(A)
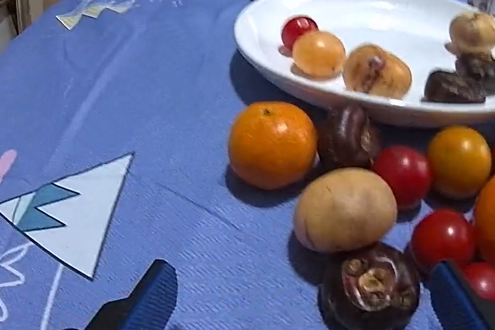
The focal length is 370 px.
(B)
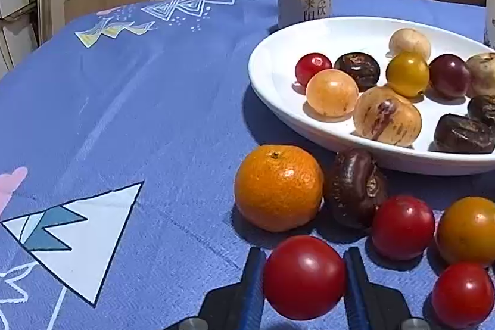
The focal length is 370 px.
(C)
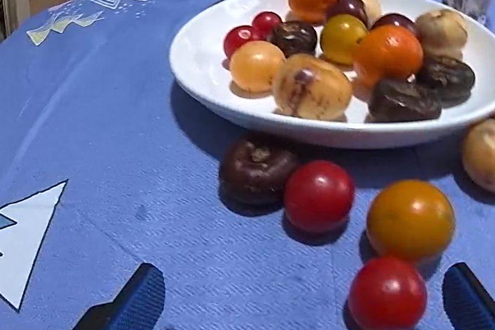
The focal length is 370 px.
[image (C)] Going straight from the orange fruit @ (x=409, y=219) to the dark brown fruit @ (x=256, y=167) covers 76 mm.
